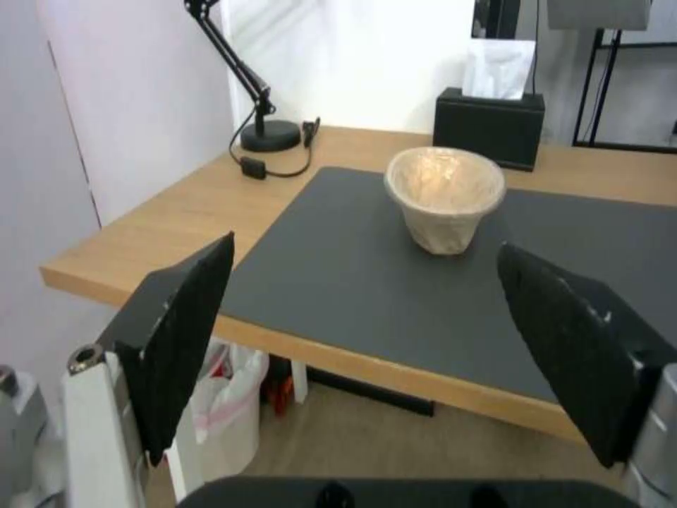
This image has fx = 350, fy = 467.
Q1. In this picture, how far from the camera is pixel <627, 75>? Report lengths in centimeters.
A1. 229.2

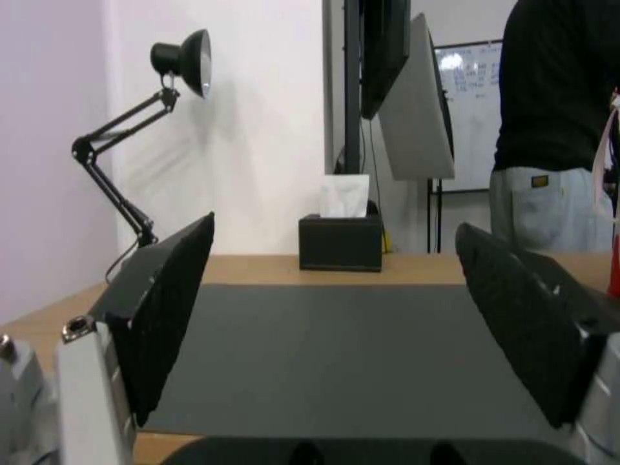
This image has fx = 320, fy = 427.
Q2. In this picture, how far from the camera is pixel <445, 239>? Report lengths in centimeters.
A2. 287.8

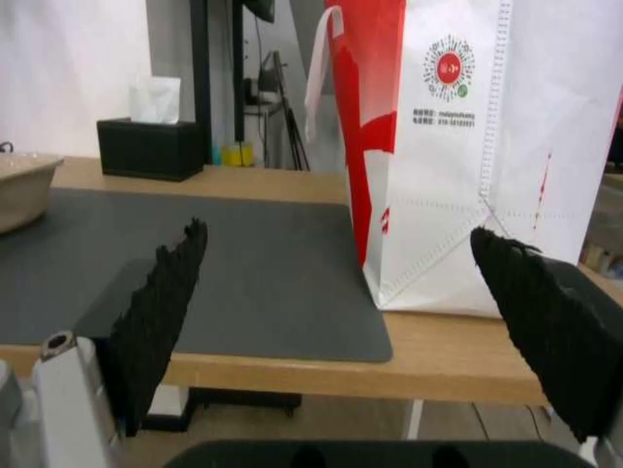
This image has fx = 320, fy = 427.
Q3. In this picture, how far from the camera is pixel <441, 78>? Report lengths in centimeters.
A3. 30.3

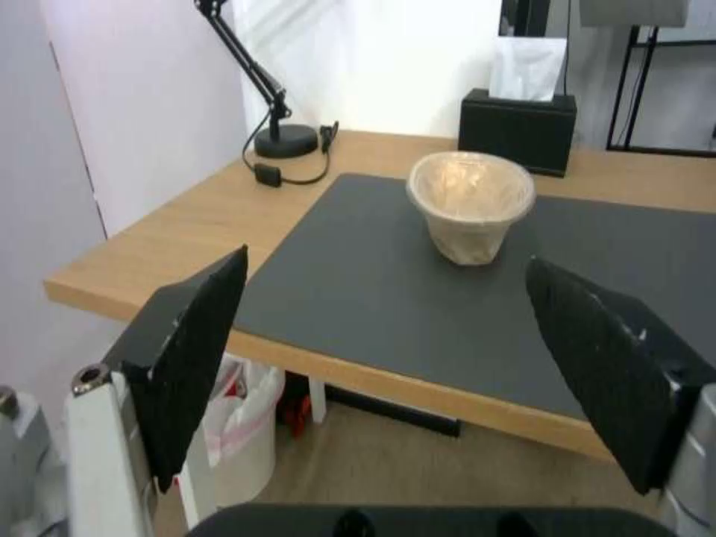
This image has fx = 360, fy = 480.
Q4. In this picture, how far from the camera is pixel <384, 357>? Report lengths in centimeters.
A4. 35.1

